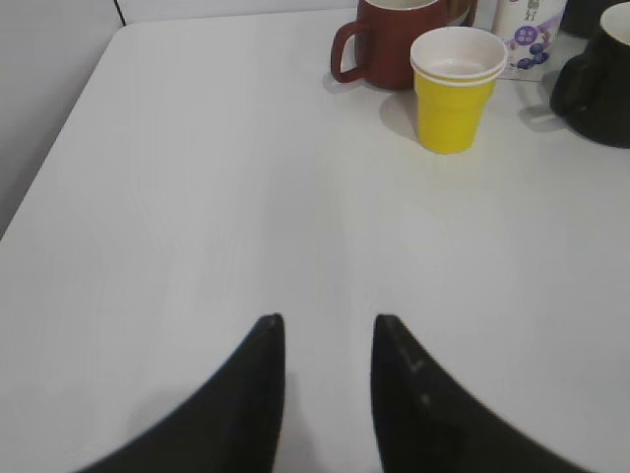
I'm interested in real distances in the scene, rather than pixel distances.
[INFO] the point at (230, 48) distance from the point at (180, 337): 370 millimeters.
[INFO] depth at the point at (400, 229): 367 millimeters.
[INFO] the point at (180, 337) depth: 322 millimeters.
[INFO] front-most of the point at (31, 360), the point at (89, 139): The point at (31, 360).
